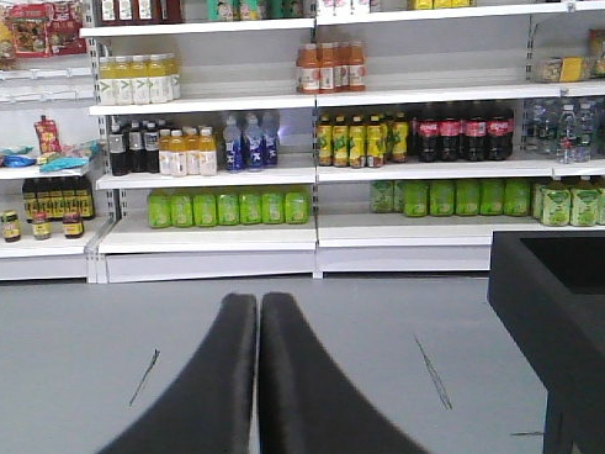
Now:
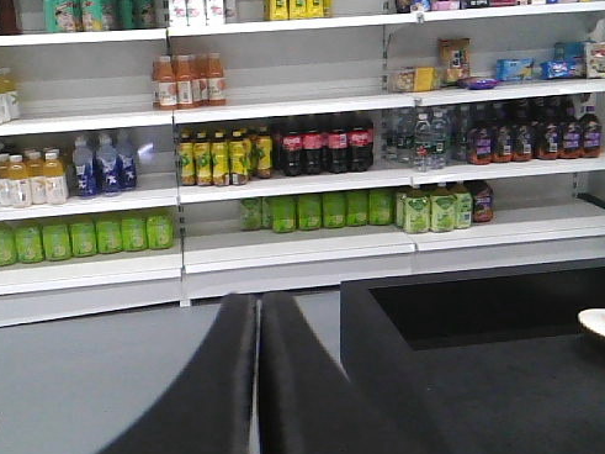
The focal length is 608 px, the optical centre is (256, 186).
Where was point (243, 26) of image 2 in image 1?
[387, 15]
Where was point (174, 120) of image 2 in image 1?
[316, 103]
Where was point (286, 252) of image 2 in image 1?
[416, 234]
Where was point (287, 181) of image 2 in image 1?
[421, 167]
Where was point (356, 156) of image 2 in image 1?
[495, 144]
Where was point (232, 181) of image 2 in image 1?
[367, 164]
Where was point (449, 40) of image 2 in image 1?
[600, 30]
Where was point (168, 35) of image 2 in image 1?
[316, 23]
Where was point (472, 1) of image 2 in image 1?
out of view
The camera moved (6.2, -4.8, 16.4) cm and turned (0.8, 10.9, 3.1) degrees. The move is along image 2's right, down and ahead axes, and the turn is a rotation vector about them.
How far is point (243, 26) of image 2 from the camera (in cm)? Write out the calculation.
Same point in image 1: (387, 15)
Lens distortion: small
Without the rotation = (387, 15) rotated by (-0.8, -10.9, -3.1) degrees = (260, 24)
Shift in x = 260 - 243 = 17 px
Pixels from centre = 260 - 256 = 4 px
Depth = (focal length × move right - pixels from centre × move ahead) / shift = (608 × 6.2 - 4 × 16.4) / 17 = (3769.6 - 65.6) / 17 = 3704 / 17 = 217.9 cm
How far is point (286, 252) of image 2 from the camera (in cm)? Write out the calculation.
Same point in image 1: (416, 234)
Lens distortion: small
Without the rotation = (416, 234) rotated by (-0.8, -10.9, -3.1) degrees = (299, 236)
Shift in y = 236 - 252 = -16 px
Pixels from centre = 236 - 186 = 50 px
Depth = (focal length × move down - pixels from centre × move ahead) / shift = (608 × (-4.8) - 50 × 16.4) / (-16) = (-2918.4 - 820) / (-16) = -3738.4 / (-16) = 233.7 cm
